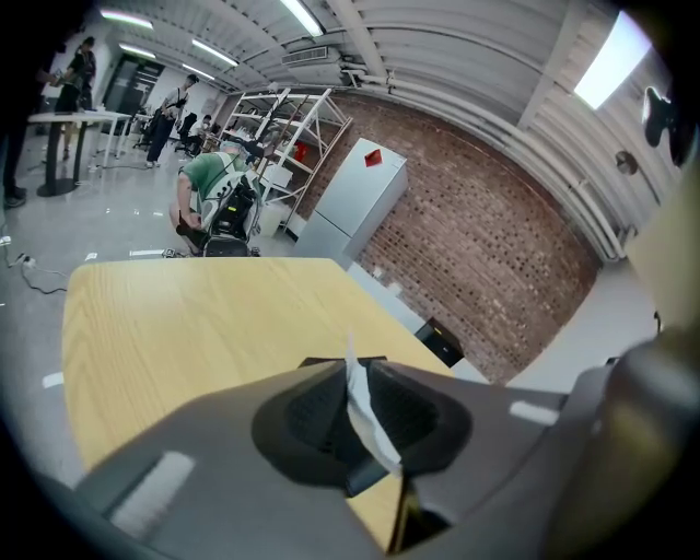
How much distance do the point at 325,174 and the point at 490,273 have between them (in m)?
2.418

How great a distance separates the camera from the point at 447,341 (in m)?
1.355

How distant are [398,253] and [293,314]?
1746 millimetres

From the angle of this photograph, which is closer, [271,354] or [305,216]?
[271,354]

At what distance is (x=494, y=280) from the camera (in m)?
1.468

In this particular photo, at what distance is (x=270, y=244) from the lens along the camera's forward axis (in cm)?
185.5

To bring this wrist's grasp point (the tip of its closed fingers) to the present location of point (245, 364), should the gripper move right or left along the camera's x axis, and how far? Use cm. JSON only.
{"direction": "left", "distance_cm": 13.2}

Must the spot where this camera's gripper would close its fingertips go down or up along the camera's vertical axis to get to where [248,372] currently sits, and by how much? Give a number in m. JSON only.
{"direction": "down", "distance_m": 0.051}

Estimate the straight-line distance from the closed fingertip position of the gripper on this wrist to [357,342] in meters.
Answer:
0.214

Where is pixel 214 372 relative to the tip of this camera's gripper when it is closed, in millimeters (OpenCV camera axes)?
(-152, 43, 15)

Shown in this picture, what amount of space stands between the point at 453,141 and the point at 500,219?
3.425ft

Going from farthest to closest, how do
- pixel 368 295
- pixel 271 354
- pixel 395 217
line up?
pixel 395 217 > pixel 368 295 > pixel 271 354

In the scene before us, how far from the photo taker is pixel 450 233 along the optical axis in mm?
1611

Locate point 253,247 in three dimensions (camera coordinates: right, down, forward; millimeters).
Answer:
(-912, -279, 1328)

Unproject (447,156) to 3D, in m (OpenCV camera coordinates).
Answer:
(1.055, -1.389, 1.476)

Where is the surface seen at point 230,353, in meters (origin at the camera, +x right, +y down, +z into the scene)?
(-0.142, 0.086, 0.152)

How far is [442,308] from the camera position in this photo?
173.6 centimetres

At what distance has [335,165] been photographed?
6.559 feet

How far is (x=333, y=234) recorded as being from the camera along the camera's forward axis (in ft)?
4.897

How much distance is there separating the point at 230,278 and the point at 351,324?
9.85 inches

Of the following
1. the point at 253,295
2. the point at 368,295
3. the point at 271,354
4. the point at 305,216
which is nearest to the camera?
the point at 271,354

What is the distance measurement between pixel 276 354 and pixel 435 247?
6.079 ft

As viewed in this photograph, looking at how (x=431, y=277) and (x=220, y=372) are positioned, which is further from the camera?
(x=431, y=277)

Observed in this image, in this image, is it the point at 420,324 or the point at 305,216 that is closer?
the point at 420,324

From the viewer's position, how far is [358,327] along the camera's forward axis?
1.163ft

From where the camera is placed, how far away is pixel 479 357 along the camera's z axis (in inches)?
62.80

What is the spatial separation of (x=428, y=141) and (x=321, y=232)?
5.501ft
